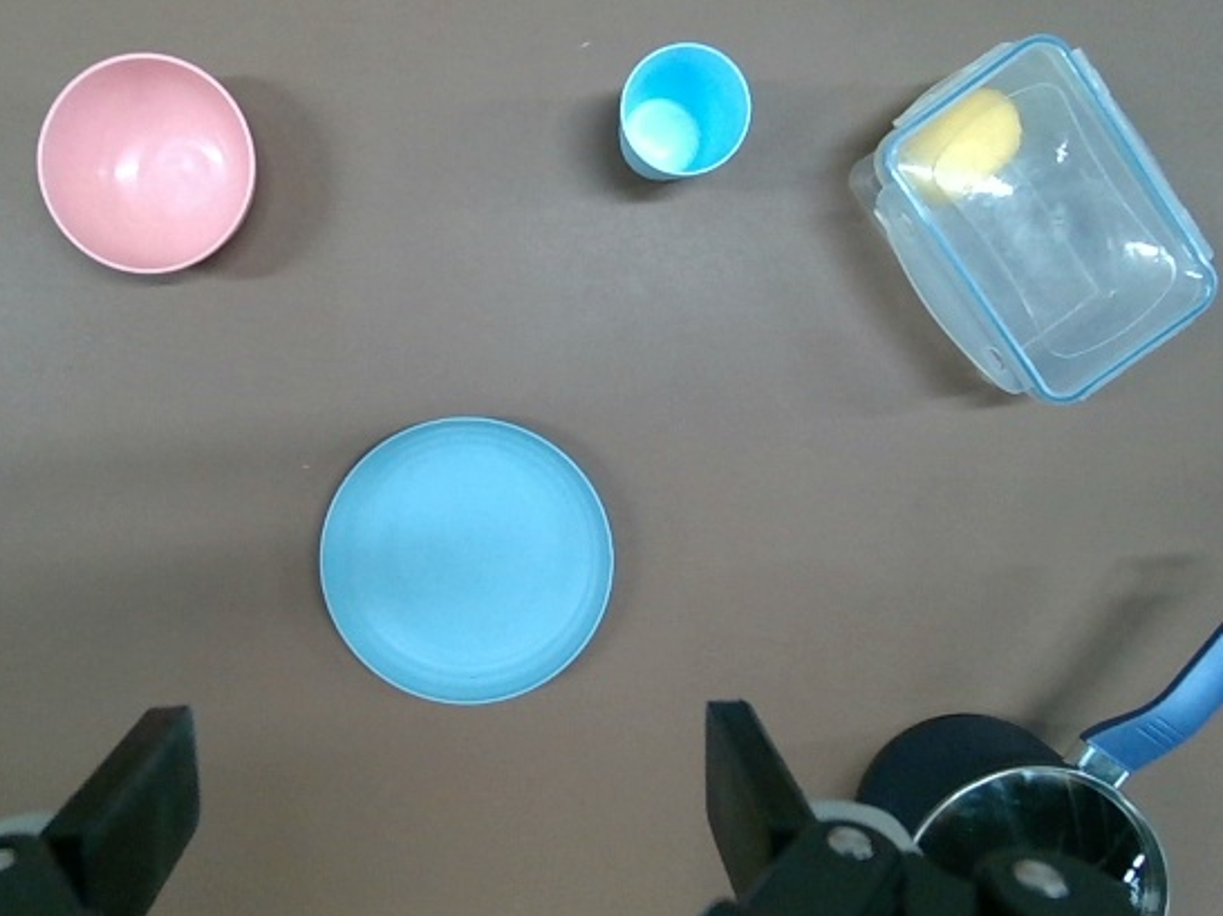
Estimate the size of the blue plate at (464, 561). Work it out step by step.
True size ≈ 20.5 cm
Opposite edges: (319, 561), (614, 561)
Size in pixels = 614 − 319 = 295 px
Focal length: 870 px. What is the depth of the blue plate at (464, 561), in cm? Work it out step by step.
Depth = focal length × true size / size in pixels = 870 × 20.5 / 295 = 60.5 cm
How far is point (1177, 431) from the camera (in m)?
0.604
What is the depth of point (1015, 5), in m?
0.582
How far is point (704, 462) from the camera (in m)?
0.606
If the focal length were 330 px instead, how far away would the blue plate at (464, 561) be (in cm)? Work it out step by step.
Depth = focal length × true size / size in pixels = 330 × 20.5 / 295 = 22.9 cm
